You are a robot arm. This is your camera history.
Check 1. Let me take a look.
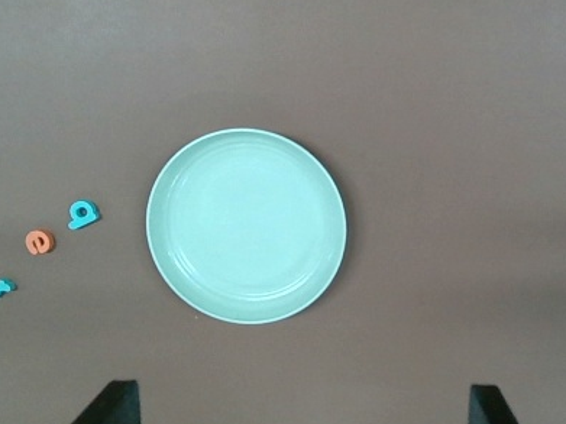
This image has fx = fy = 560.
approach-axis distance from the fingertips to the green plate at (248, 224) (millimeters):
412
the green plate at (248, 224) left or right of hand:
left
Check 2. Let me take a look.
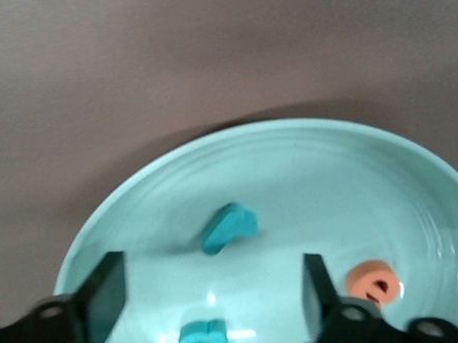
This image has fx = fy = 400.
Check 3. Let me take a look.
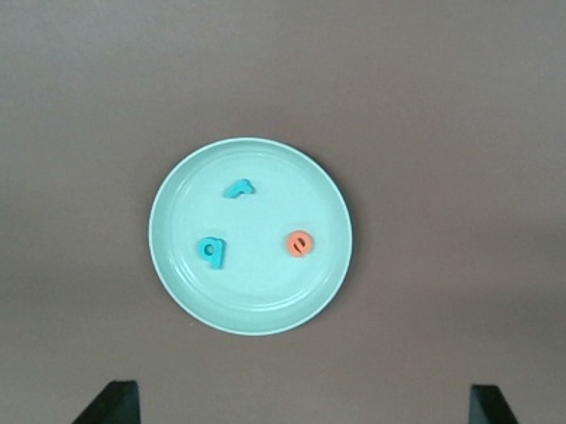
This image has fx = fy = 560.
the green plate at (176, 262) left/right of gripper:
left
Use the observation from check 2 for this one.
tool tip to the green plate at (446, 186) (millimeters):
103
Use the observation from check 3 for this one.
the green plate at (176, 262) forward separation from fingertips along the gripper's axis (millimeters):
398
